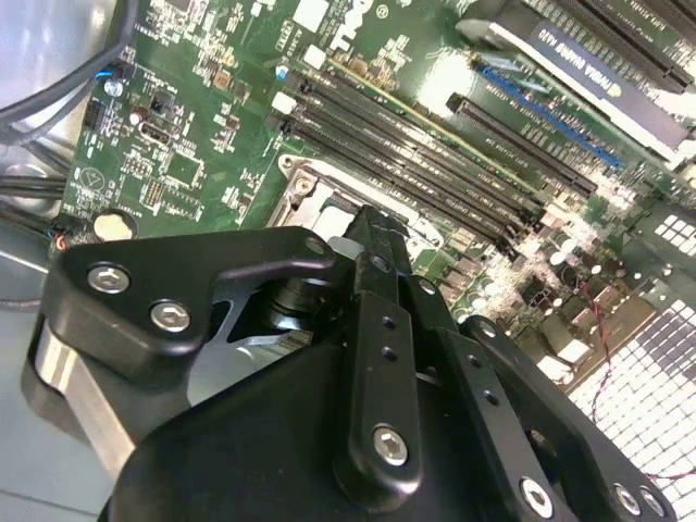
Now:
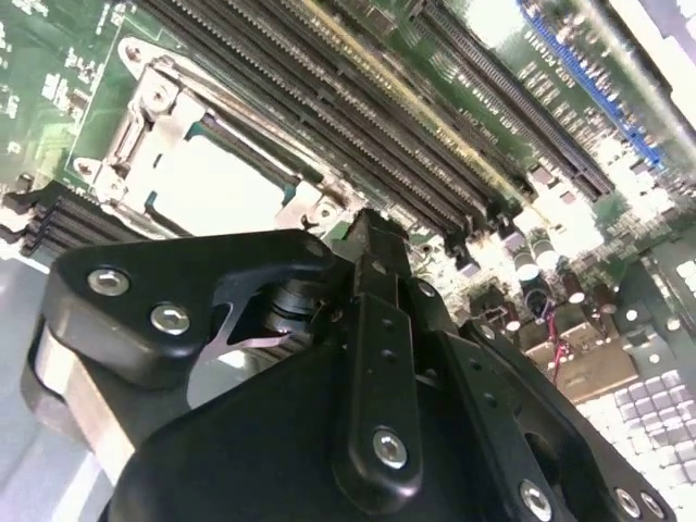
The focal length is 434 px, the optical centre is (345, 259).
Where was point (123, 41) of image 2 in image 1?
[279, 157]
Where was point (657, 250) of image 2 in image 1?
[638, 225]
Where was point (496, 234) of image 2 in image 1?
[532, 232]
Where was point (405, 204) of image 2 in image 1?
[466, 227]
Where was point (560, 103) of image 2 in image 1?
[550, 143]
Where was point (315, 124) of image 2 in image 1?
[403, 185]
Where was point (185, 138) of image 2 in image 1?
[319, 210]
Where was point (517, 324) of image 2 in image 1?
[560, 300]
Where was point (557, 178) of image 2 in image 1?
[559, 190]
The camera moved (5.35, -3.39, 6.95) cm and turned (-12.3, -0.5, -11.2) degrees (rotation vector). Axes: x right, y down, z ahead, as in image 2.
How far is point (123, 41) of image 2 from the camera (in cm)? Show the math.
Match in image 1: (279, 157)
Lens distortion: small
With the camera's turn undone = (279, 157) rotated by (12.3, 0.5, 11.2) degrees = (310, 41)
Parallax in x = 310 - 123 = 187 px
Pixels from centre = 310 - 345 = -35 px
Depth = (focal length · move right - pixels from centre · move ahead) / parallax = (434 · 5.35 - (-35) · 6.95) / 187 = (2321.9 - (-243.25)) / 187 = 2565.15 / 187 = 13.7 cm
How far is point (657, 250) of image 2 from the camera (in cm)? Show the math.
Match in image 1: (638, 225)
Lens distortion: small
With the camera's turn undone = (638, 225) rotated by (12.3, 0.5, 11.2) degrees = (662, 189)
Parallax in y = 189 - 250 = -61 px
Pixels from centre = 189 - 259 = -70 px
Depth = (focal length · move down - pixels from centre · move ahead) / parallax = (434 · (-3.39) - (-70) · 6.95) / (-61) = (-1471.26 - (-486.5)) / (-61) = -984.76 / (-61) = 16.1 cm
